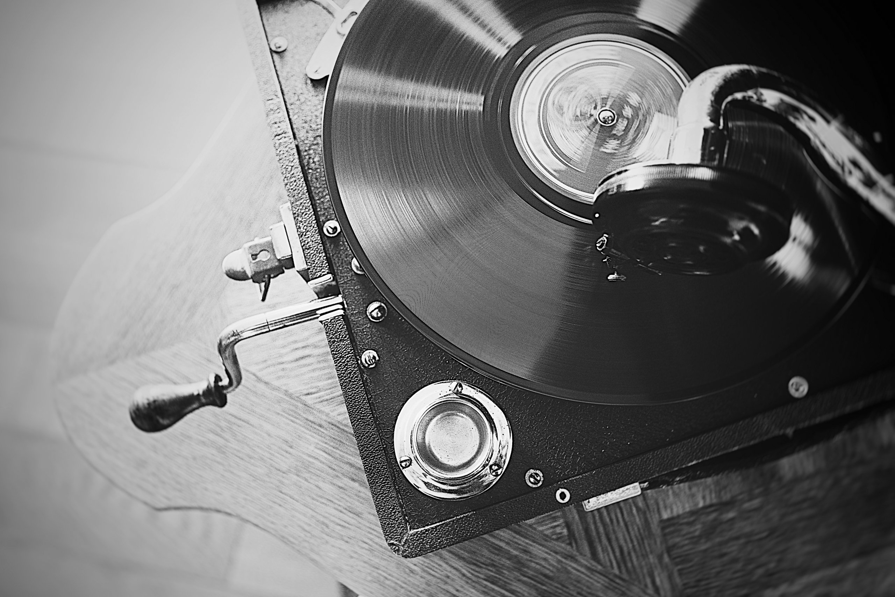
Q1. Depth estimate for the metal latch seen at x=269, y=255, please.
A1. 47.1 cm.

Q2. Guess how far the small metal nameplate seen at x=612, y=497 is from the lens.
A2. 45.1 cm.

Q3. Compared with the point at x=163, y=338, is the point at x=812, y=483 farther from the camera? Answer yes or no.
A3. No.

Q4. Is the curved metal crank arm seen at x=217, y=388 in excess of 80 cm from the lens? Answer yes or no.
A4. No.

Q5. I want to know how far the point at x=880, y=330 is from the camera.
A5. 43.8 cm.

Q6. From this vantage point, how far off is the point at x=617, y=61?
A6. 47.2 cm.

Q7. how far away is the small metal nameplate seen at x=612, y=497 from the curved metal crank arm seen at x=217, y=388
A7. 19.5 cm.

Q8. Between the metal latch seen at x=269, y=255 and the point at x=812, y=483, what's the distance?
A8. 28.6 cm.

